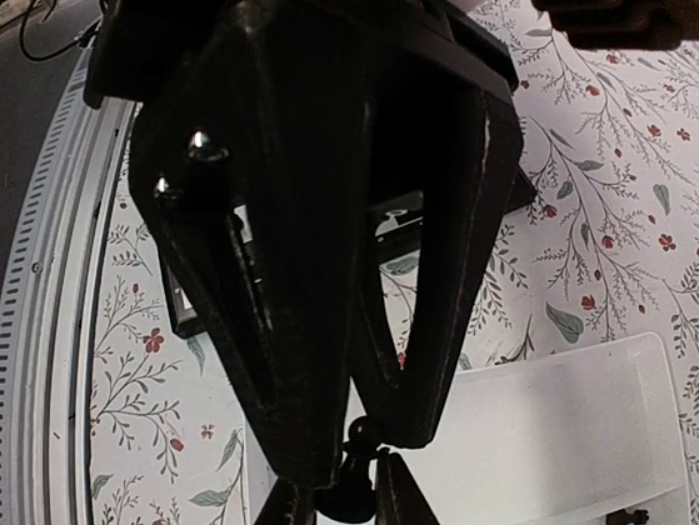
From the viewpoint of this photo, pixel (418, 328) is 8.4 cm away.
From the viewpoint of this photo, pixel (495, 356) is 26.5 cm away.
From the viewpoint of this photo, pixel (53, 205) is 35.8 cm away.
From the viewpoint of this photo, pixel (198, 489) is 24.5 cm away.
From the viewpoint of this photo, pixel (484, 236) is 8.1 cm away.
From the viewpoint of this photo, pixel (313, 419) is 6.9 cm away.
